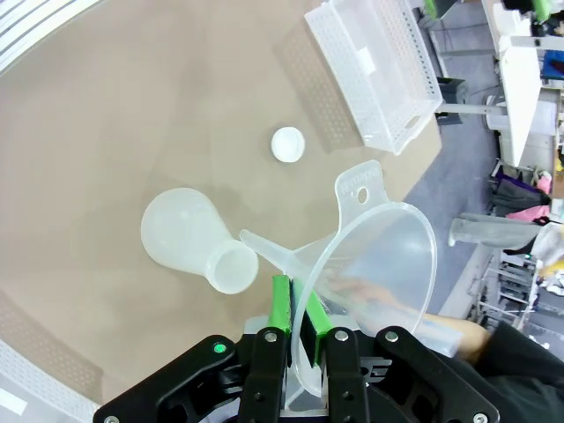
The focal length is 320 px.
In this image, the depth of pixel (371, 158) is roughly 23.5 in.
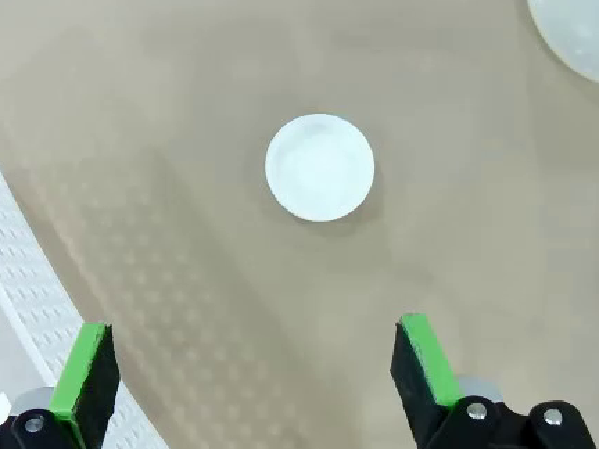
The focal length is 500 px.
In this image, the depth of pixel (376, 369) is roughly 9.8 in.
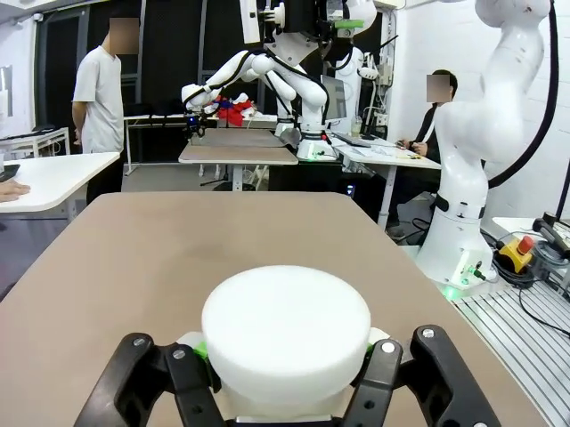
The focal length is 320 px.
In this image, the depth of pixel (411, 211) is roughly 114.1 in.
